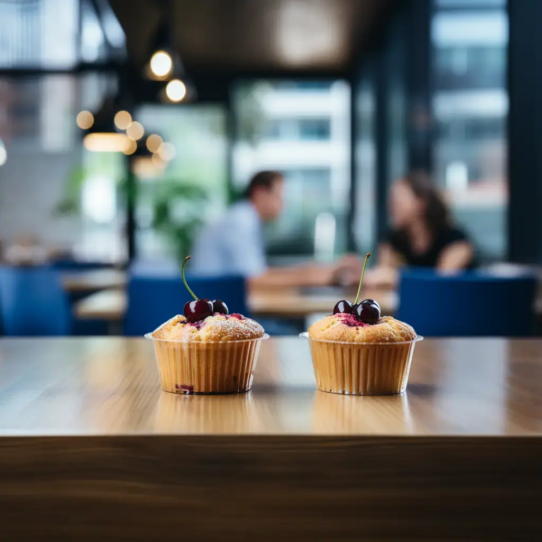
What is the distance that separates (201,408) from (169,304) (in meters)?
1.70

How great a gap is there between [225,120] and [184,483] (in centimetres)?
809

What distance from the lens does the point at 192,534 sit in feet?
2.41

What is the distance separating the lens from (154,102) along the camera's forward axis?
8609mm

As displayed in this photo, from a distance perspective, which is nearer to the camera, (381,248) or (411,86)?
(381,248)

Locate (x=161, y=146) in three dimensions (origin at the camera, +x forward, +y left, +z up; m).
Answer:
(7.67, 1.14, 1.29)

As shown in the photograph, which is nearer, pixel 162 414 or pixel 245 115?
pixel 162 414

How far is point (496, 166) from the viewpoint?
4.89 m

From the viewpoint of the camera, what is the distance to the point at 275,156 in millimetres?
8461

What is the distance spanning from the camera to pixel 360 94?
8281 millimetres

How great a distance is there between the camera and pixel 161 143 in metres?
7.65

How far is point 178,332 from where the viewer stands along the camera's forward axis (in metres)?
0.98

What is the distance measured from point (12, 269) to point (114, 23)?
425cm

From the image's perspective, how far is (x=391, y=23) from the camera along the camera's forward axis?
6.91 m

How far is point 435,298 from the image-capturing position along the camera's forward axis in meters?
2.51

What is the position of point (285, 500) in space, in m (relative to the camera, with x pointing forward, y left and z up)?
(0.73, -0.01, -0.23)

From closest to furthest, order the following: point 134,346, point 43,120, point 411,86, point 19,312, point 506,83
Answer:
point 134,346, point 19,312, point 506,83, point 411,86, point 43,120

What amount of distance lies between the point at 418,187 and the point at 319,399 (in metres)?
3.42

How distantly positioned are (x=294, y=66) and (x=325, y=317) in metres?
7.86

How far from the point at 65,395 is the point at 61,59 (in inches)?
306

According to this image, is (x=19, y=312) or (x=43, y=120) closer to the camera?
(x=19, y=312)

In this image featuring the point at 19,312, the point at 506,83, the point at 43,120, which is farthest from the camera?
the point at 43,120

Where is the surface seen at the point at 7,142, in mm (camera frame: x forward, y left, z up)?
(8266, 2958, 1445)
